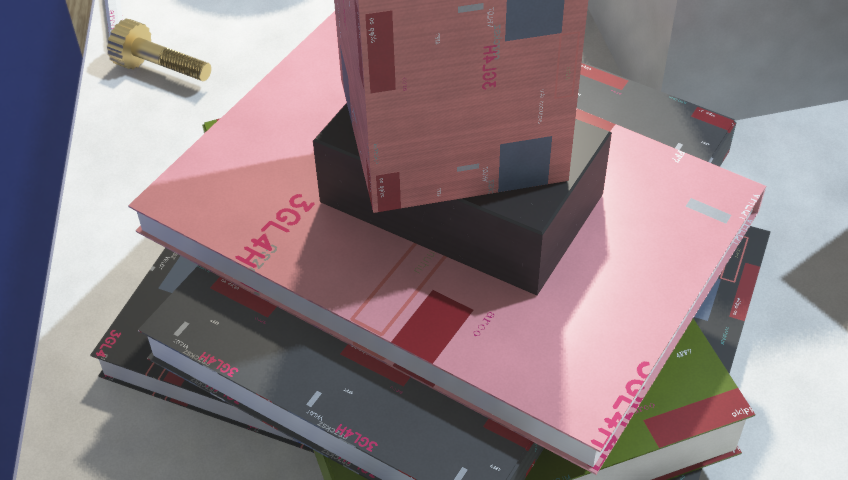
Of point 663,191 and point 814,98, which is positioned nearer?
point 663,191

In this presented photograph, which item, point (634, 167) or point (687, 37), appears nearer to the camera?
point (634, 167)

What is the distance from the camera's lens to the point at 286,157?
0.47 metres

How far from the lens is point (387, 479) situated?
418mm

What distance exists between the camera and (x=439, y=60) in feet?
1.20

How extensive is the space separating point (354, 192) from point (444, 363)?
74 millimetres

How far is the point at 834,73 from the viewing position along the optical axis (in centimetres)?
58.6

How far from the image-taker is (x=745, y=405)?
439mm

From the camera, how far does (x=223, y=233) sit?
45.0 cm

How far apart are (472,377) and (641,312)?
6.5cm

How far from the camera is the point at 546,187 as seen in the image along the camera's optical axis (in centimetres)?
41.7

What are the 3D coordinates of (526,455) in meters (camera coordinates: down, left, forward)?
(0.072, -0.034, 0.408)

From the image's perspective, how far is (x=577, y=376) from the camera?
407 mm

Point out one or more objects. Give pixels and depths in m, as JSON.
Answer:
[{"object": "bolt", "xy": [140, 48], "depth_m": 0.612}]

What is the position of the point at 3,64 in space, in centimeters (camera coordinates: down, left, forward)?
(-16.7, 40.1, 116.5)

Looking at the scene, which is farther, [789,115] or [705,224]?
[789,115]

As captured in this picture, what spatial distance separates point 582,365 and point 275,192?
136 millimetres

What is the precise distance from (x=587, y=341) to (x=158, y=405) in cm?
18.3
